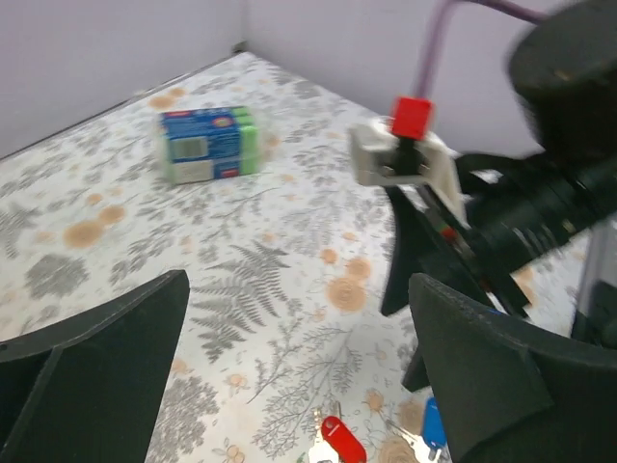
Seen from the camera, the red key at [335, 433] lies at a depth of 0.331 meters.
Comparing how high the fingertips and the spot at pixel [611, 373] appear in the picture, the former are higher.
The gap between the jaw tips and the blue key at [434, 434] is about 0.281 meters.
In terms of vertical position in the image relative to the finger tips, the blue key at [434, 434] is further down.
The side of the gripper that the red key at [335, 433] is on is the right.
